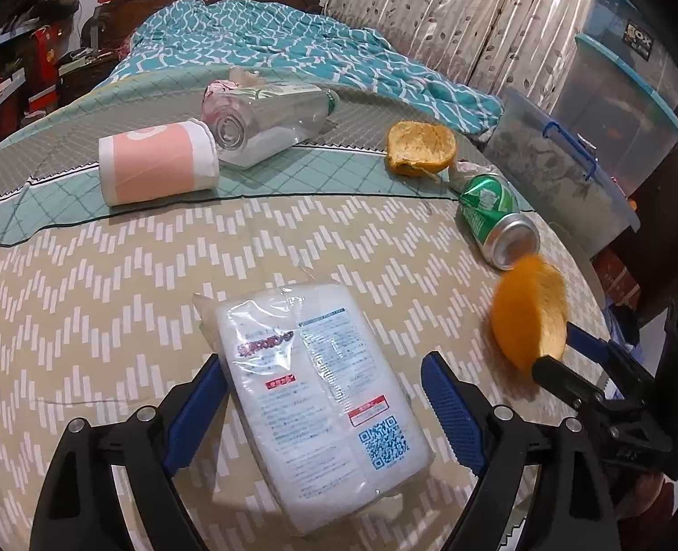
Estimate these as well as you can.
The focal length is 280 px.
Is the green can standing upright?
No, it's on its side

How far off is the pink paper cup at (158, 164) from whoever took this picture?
14.3 cm

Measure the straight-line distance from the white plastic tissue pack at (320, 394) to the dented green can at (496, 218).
21.6 cm

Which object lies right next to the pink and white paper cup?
A clear plastic bottle

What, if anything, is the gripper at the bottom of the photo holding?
It doesn't appear to be gripping anything; its open jaws are on either side of a white plastic-wrapped pack.

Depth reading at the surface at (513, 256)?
22.4 cm

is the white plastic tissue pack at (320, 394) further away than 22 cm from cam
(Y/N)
N

